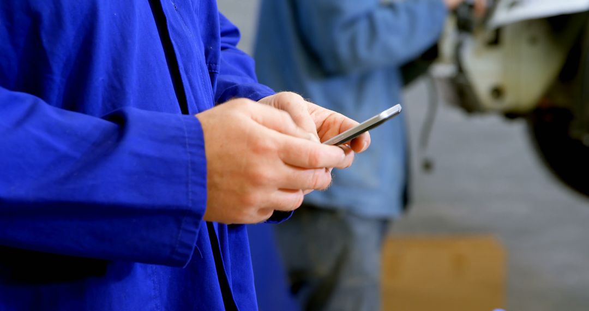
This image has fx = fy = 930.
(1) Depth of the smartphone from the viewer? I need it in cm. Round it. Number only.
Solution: 90
